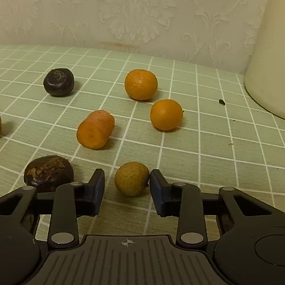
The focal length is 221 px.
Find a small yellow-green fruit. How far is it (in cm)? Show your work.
Pixel: (131, 178)
Opposite edges: (128, 196), (134, 161)
Size in the image = √((134 - 128)² + (196 - 161)²) = 36 px
True size ≈ 2.7 cm
Depth = focal length × true size / size in the image = 221 × 2.7 / 36 = 16.6 cm
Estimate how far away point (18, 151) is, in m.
0.199
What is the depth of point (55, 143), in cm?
21.1
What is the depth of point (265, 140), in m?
0.227
